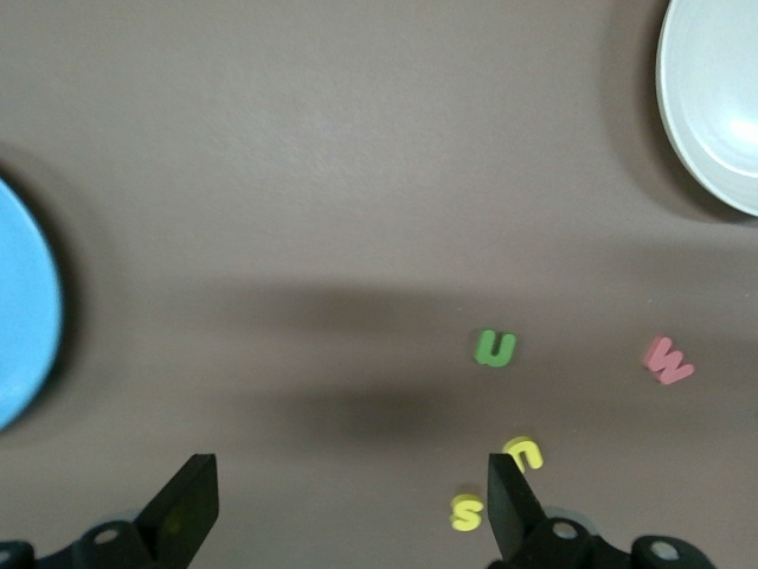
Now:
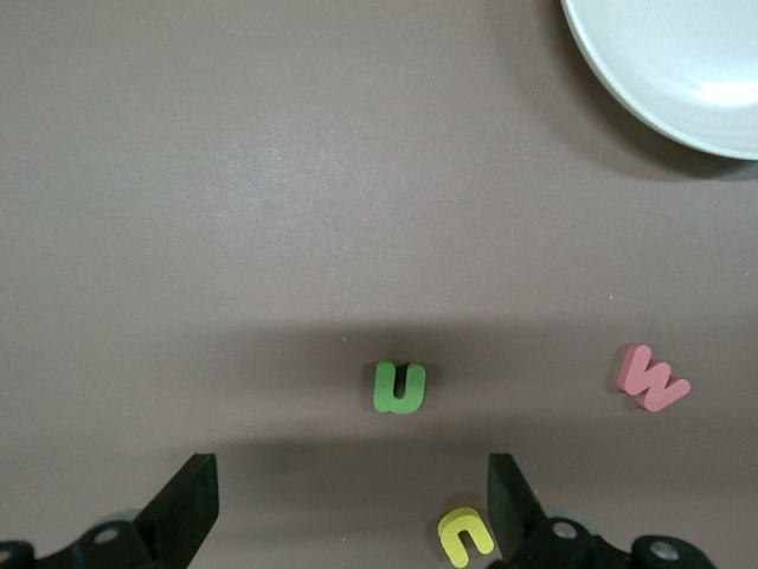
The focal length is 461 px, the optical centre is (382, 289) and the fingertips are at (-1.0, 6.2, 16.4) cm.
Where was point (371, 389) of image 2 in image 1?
[475, 347]
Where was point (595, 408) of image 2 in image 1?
[624, 378]
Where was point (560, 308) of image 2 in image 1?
[612, 305]
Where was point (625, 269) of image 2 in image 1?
[663, 282]
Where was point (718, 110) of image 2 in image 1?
[748, 176]
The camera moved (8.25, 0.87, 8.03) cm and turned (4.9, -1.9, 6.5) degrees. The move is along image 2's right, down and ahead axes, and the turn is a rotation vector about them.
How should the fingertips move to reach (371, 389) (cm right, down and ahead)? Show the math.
Match in image 1: (475, 347)
Lens distortion: small
With the camera's turn undone = (475, 347) rotated by (-4.9, 1.9, -6.5) degrees = (501, 376)
Disparity in x = 501 - 371 = 130 px
Pixels from centre = 501 - 382 = 119 px
Depth = (focal length × move right - pixels from centre × move ahead) / disparity = (461 × 8.25 - 119 × 8.03) / 130 = (3803.25 - 955.57) / 130 = 2847.68 / 130 = 21.9 cm
Right of the camera = (x - centre x) × depth / focal length = (371 - 382) × 21.9 / 461 = -0.5 cm
Down from the camera = (y - centre y) × depth / focal length = (389 - 289) × 21.9 / 461 = 4.8 cm
Offset = (right, down, depth) - fingertips = (-0.5, 4.8, 21.9) - (-1.0, 6.2, 16.4) = (0.5, -1.4, 5.5) cm
Would the fingertips close on that exact spot? no
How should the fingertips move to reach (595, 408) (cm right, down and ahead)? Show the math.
Match in image 1: (624, 378)
Lens distortion: small
With the camera's turn undone = (624, 378) rotated by (-4.9, 1.9, -6.5) degrees = (660, 391)
Disparity in x = 660 - 595 = 65 px
Pixels from centre = 660 - 382 = 278 px
Depth = (focal length × move right - pixels from centre × move ahead) / disparity = (461 × 8.25 - 278 × 8.03) / 65 = (3803.25 - 2232.34) / 65 = 1570.91 / 65 = 24.2 cm
Right of the camera = (x - centre x) × depth / focal length = (595 - 382) × 24.2 / 461 = 11.2 cm
Down from the camera = (y - centre y) × depth / focal length = (408 - 289) × 24.2 / 461 = 6.2 cm
Offset = (right, down, depth) - fingertips = (11.2, 6.2, 24.2) - (-1.0, 6.2, 16.4) = (12.2, 0.0, 7.8) cm
Would the fingertips close on that exact spot? no
